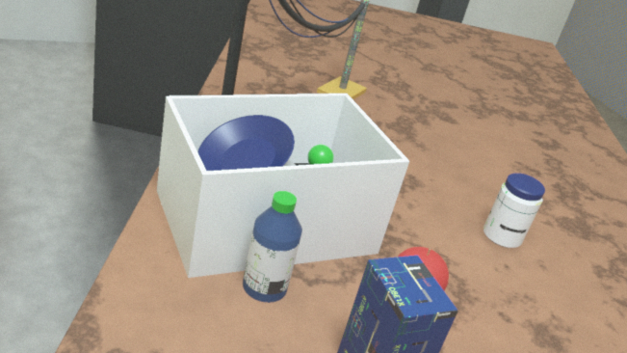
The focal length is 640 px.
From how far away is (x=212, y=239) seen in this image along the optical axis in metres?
0.843

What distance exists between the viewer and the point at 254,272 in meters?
0.840

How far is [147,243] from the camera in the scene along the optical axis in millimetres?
904

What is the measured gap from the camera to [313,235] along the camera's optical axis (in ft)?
3.010

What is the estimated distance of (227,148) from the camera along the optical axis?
3.075 ft

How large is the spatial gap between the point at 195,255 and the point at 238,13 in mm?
369

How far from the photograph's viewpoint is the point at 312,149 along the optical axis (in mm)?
969

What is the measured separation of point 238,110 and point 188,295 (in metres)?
0.295

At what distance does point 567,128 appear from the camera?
1542 mm

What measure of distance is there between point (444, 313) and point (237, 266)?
1.046 feet

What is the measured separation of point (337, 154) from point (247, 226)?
0.916 ft

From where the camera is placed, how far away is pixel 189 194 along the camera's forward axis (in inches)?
32.91

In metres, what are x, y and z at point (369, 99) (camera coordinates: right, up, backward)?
(0.125, 0.173, -1.453)

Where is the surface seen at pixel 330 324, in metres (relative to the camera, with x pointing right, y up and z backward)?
(0.022, -0.194, -0.854)

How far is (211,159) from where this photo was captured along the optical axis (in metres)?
0.917

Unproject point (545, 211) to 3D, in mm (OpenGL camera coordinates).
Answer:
(423, -64, -1207)

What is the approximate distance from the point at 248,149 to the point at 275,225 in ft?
0.543

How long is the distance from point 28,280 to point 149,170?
699 millimetres
